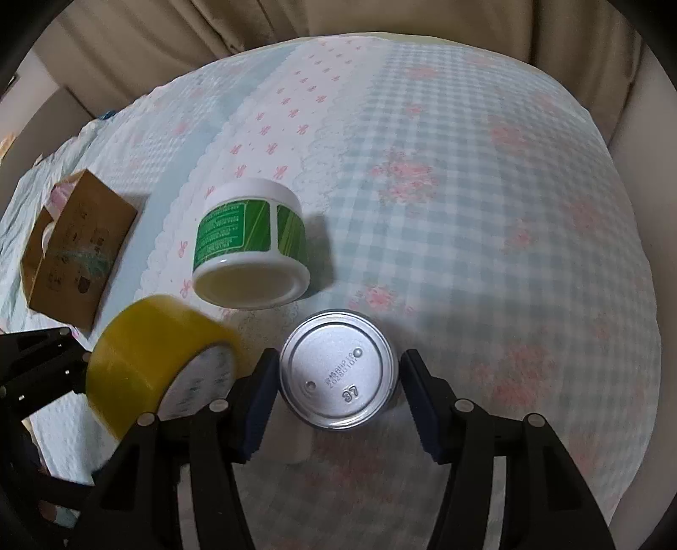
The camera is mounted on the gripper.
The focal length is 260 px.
Q1. Which of the two, the surface at (135,284) or the surface at (276,214), is further from the camera? Answer in a sentence.
A1. The farther one is the surface at (135,284).

Q2. Depth of the surface at (402,264) from the viewer? Answer in a sentence.
A2. It's roughly 6.1 inches from the lens.

Q3. How far away from the viewer does the surface at (355,180) sit? Answer in a sentence.
A3. I'd estimate 7.3 inches.

Q4. Find the depth of the surface at (414,339). Tell me briefly.
A4. Around 5.4 inches.

Q5. Length of the straight line joining the surface at (417,184) and the surface at (135,284)? Tell me briefly.
A5. Estimated: 10.9 inches.

Q6. What distance is the surface at (305,84) from the camera at? Answer in a sentence.
A6. I'd say 10.4 inches.

Q7. In the actual world, the surface at (355,180) is how far from the surface at (402,264)? Answer in a sentence.
A7. I'd say 3.1 inches.

